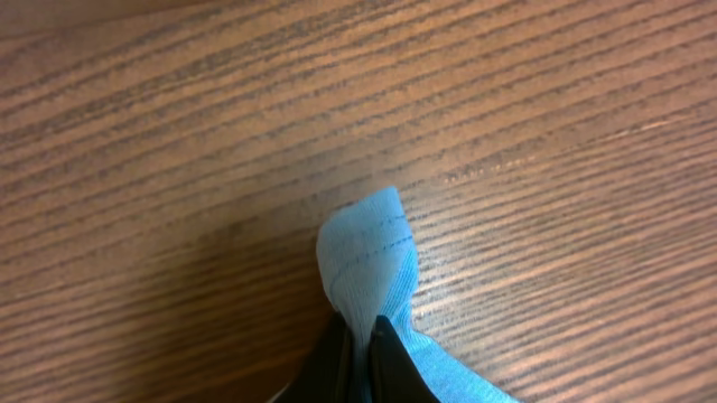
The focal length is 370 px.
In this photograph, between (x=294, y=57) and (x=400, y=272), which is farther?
(x=294, y=57)

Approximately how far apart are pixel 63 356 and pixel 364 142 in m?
0.105

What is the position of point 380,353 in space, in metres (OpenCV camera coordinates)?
(0.004, 0.029, 0.071)

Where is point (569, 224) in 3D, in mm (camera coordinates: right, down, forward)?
(67, 7, 115)

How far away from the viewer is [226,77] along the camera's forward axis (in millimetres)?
121

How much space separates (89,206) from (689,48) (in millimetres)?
213

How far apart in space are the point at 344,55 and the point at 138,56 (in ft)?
0.227

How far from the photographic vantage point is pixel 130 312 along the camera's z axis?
0.102m

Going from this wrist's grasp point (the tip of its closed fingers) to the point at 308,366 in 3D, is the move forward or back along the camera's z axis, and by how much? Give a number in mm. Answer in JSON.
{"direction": "back", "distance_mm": 30}

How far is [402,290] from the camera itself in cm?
10.2

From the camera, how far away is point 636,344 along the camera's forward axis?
0.107 meters

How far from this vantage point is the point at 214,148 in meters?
0.115

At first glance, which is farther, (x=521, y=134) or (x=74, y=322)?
(x=521, y=134)

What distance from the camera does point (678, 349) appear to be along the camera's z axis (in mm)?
107

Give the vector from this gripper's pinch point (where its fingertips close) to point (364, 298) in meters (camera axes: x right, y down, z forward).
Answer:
(0.002, -0.007, 0.004)

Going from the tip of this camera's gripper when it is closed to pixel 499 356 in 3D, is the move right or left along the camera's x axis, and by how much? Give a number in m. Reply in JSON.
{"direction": "right", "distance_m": 0.041}

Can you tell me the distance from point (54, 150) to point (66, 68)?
0.094ft

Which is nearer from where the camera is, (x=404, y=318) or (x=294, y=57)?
(x=404, y=318)

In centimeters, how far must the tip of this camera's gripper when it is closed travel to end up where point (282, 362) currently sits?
2.4

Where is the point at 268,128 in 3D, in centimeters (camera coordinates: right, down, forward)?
(-2.9, -2.4, 11.7)

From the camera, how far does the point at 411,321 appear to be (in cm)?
10.5

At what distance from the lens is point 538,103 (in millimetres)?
125

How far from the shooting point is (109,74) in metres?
0.119

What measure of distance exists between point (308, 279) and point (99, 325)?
2.35 inches
